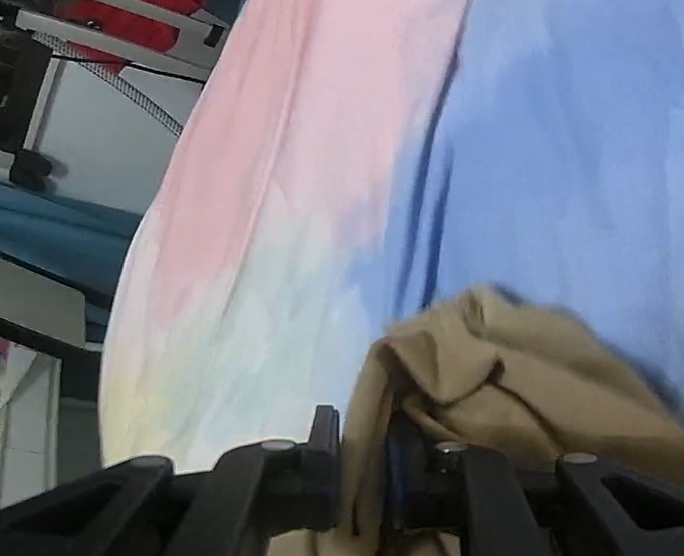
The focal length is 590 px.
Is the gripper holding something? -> Yes, there is fabric pinched between its jaws.
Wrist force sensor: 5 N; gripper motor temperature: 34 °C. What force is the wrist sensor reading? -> 5 N.
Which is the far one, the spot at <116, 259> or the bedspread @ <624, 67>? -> The spot at <116, 259>
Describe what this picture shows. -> A black gripper pinches a brown cloth over a pink, blue and pale-coloured fabric surface, with assorted equipment in the background at the left.
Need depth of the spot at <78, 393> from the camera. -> 192.6 centimetres
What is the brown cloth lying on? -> A pastel multicoloured sheet of fabric.
